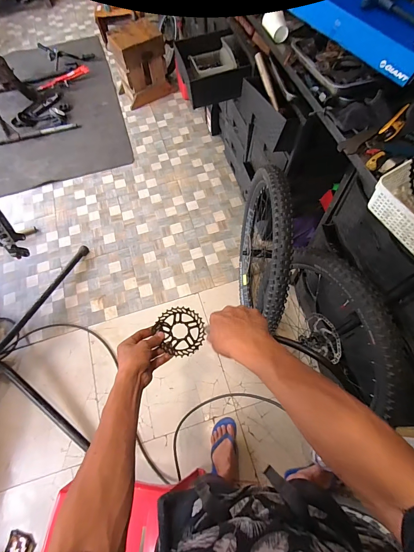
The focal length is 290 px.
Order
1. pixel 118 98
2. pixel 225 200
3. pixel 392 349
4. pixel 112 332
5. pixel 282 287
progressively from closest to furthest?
pixel 392 349
pixel 282 287
pixel 112 332
pixel 225 200
pixel 118 98

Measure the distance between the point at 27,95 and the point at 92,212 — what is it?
115.1 centimetres

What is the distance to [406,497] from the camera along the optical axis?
0.879 ft

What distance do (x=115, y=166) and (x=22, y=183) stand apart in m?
0.594

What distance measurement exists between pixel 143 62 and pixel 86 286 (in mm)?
1511

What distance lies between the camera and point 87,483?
1.185 ft

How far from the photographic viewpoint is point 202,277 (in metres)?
1.573

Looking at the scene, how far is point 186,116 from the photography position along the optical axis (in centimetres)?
211.6

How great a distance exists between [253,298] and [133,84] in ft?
5.610

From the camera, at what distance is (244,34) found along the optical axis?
3.900 ft

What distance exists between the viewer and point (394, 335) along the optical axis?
746 millimetres

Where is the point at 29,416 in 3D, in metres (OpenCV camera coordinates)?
(-0.813, 0.642, 1.322)

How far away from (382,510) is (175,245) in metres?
1.473

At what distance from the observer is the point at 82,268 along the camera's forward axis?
1616 mm

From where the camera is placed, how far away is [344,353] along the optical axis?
1168mm

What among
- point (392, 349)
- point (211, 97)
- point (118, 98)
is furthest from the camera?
point (118, 98)

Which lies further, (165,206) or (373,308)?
(165,206)

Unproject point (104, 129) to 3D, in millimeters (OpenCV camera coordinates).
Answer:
(-723, -1037, 2045)

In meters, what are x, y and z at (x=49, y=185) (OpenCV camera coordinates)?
(-1.020, -0.584, 1.872)

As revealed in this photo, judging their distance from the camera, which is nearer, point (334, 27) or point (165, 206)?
point (334, 27)

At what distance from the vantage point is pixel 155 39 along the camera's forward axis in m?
1.829

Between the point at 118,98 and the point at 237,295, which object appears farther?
the point at 118,98

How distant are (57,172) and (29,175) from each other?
0.180 metres
